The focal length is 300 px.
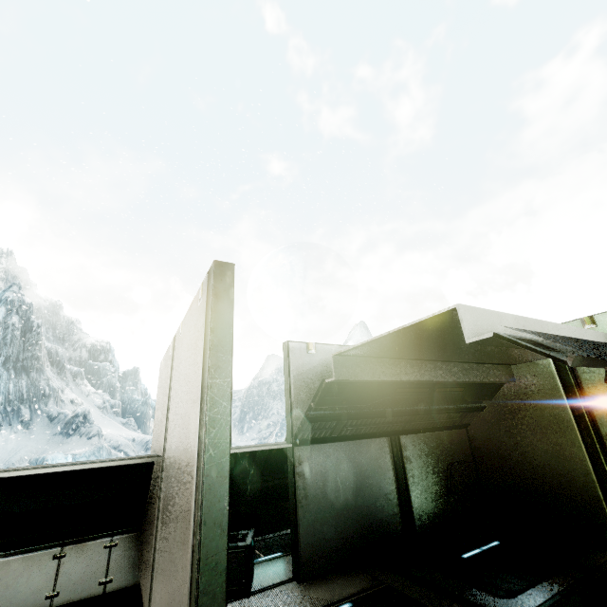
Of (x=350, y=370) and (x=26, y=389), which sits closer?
(x=350, y=370)

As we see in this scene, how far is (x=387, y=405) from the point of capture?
13.6 ft

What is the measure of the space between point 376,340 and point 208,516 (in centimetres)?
183

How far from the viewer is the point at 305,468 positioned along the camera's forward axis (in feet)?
12.3

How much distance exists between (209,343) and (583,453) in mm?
5031

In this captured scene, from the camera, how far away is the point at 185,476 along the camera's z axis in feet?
6.70

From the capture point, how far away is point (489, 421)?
504 centimetres

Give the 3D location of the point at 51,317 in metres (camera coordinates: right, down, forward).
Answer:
(-35.37, 1.93, 42.62)

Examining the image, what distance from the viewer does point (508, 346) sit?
7.02 ft

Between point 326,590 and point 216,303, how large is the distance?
3218mm

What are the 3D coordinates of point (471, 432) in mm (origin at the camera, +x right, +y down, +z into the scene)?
(2925, 2249, 5273)

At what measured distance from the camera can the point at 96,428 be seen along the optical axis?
945 inches

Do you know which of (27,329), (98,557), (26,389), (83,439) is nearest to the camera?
(98,557)

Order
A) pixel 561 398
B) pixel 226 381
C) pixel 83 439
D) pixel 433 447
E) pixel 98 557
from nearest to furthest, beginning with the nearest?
1. pixel 226 381
2. pixel 98 557
3. pixel 561 398
4. pixel 433 447
5. pixel 83 439

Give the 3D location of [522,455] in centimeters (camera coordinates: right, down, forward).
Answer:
(329, 229, 457)

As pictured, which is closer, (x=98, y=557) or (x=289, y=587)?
(x=289, y=587)

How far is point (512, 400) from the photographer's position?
188 inches

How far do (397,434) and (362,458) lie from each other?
0.74 metres

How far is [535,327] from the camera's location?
2.45 metres

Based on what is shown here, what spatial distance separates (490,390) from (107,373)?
154 ft

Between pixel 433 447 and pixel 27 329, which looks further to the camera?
pixel 27 329

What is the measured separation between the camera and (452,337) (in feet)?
9.29

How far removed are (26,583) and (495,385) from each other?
668cm
